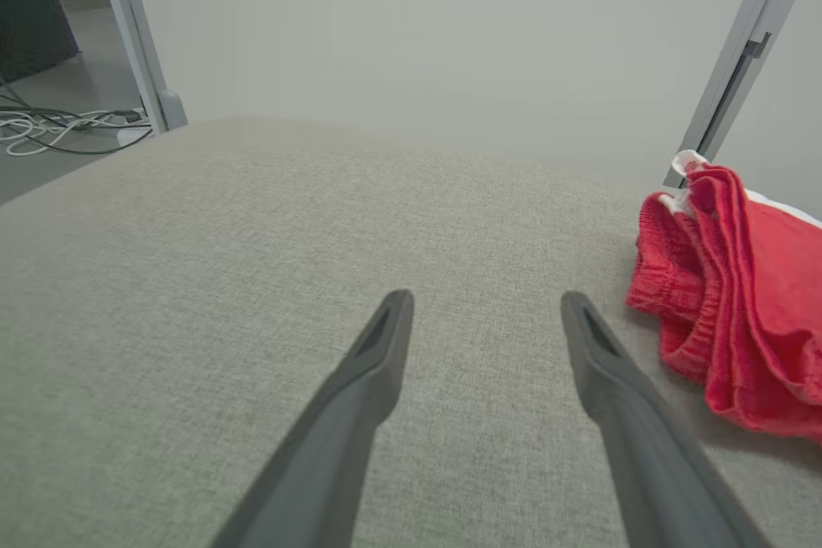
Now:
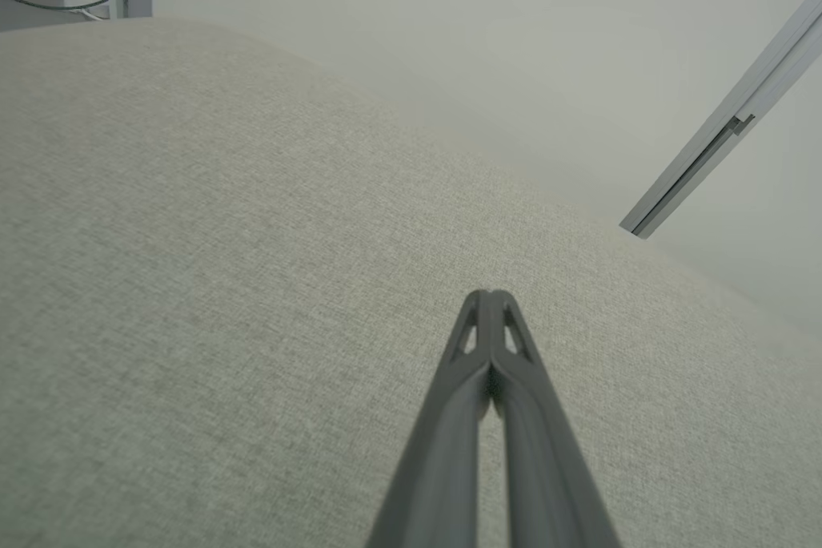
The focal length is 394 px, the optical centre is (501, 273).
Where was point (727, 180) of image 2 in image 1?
[762, 108]
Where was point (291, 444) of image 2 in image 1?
[374, 445]
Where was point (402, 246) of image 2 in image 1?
[439, 252]
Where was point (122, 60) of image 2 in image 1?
[169, 164]
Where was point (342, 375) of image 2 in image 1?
[408, 375]
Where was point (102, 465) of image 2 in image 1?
[214, 493]
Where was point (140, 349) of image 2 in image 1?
[228, 390]
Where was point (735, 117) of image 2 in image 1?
[750, 41]
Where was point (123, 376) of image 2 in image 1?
[219, 415]
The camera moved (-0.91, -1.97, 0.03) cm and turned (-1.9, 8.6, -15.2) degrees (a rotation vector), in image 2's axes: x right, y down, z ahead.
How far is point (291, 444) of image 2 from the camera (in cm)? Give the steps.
Match in image 1: (374, 445)
Lens distortion: small
Corrected for the turn = (374, 445) rotated by (1.9, -8.6, 15.2) degrees = (265, 392)
Shift in y = 392 - 444 = -52 px
Pixels from centre = 392 - 273 = 119 px
Depth = (focal length × move down - pixels from centre × move ahead) / shift = (394 × (-1.97) - 119 × 0.03) / (-52) = (-776.18 - 3.57) / (-52) = -779.75 / (-52) = 15.0 cm
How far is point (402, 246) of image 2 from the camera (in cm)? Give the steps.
Match in image 1: (439, 252)
Lens distortion: small
Corrected for the turn = (439, 252) rotated by (1.9, -8.6, 15.2) degrees = (387, 214)
Shift in y = 214 - 246 = -32 px
Pixels from centre = 214 - 273 = -59 px
Depth = (focal length × move down - pixels from centre × move ahead) / shift = (394 × (-1.97) - (-59) × 0.03) / (-32) = (-776.18 - (-1.77)) / (-32) = -774.41 / (-32) = 24.2 cm
